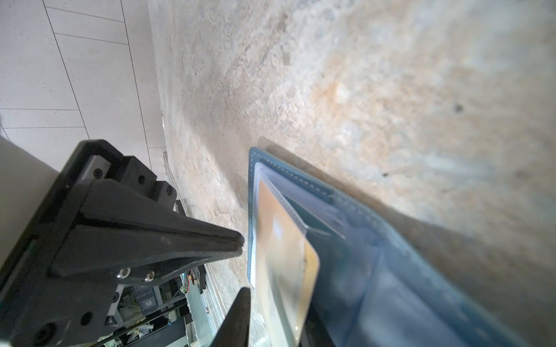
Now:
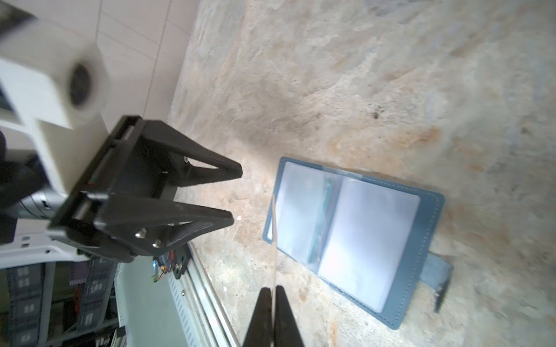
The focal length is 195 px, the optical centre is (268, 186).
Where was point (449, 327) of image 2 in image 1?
out of view
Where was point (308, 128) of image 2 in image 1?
[270, 67]
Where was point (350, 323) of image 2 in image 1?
out of view
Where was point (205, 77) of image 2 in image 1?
[165, 42]
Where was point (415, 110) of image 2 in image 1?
out of view
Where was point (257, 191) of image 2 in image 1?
[233, 204]
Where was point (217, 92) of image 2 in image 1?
[175, 57]
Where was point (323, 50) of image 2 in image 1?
out of view
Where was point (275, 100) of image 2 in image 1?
[218, 31]
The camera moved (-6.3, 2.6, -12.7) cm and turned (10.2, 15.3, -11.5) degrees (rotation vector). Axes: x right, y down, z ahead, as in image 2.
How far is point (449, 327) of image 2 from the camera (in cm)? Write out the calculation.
Match in image 1: out of view, so can't triangulate
Depth ≈ 13.6 cm
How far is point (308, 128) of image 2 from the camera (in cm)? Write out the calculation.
Match in image 1: (270, 67)
Lens distortion: small, but non-square pixels can throw off triangulation
Depth ≈ 22.9 cm
